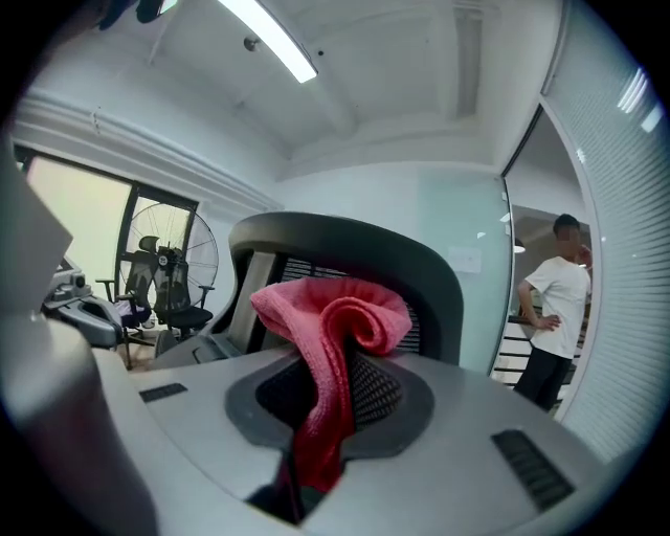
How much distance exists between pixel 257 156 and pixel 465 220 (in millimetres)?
2969

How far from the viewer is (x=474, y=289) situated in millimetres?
1072

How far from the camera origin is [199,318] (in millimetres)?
1293

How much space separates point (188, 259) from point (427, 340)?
179.3 centimetres

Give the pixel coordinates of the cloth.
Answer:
[333,347]

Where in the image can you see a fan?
[173, 263]

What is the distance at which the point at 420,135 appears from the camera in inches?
59.61

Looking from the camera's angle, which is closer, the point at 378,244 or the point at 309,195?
the point at 378,244

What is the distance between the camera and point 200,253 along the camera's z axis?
3.673ft

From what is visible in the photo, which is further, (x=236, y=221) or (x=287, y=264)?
(x=236, y=221)

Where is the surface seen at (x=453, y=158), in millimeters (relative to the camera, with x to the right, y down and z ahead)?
(1300, -1155, 1293)

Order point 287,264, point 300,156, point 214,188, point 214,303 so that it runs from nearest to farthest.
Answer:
point 287,264, point 214,188, point 214,303, point 300,156

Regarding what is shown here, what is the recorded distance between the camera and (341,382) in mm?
73

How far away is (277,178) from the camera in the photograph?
256.1cm

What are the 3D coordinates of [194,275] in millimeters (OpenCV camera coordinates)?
(-1321, 115, 1179)

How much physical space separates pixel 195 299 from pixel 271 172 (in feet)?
7.561

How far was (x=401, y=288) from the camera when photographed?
10.1cm

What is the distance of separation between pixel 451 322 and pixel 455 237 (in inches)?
59.83

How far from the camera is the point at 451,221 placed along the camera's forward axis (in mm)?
1230
